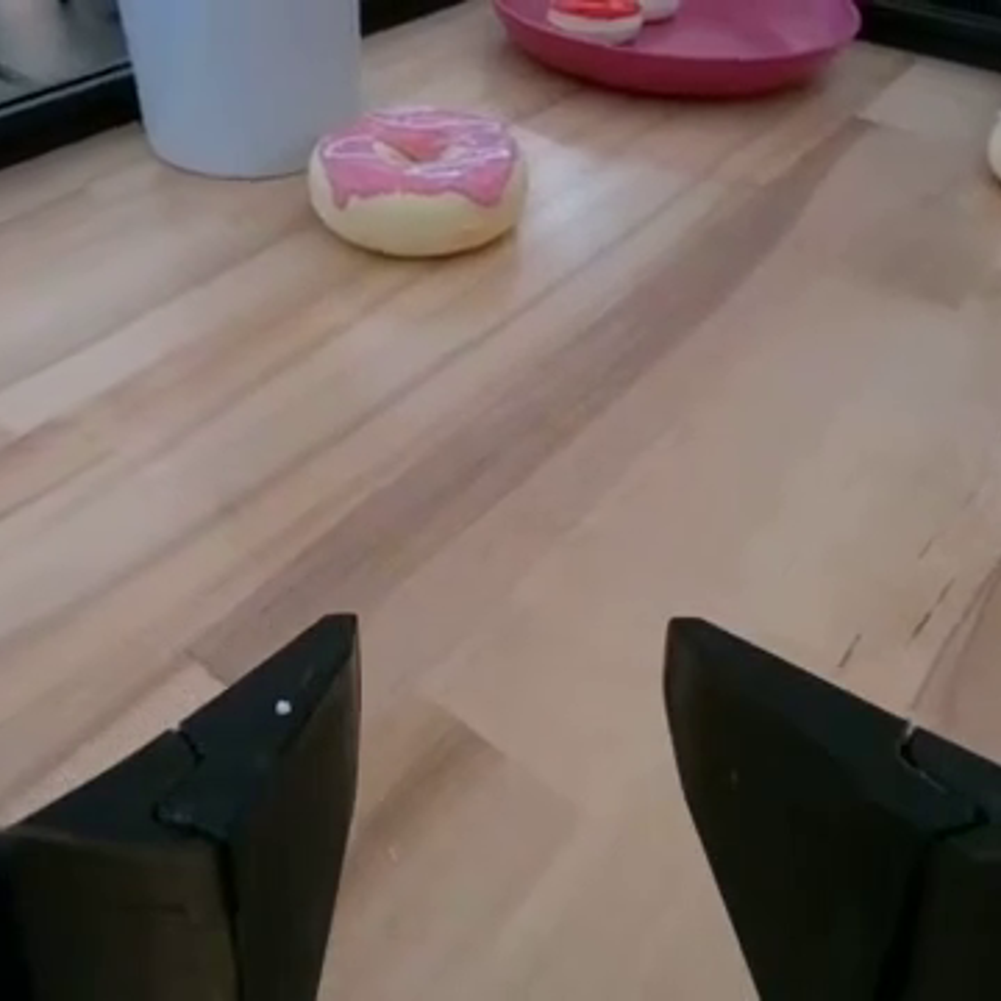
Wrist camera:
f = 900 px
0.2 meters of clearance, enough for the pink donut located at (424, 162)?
Yes
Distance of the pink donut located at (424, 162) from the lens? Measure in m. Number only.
0.341
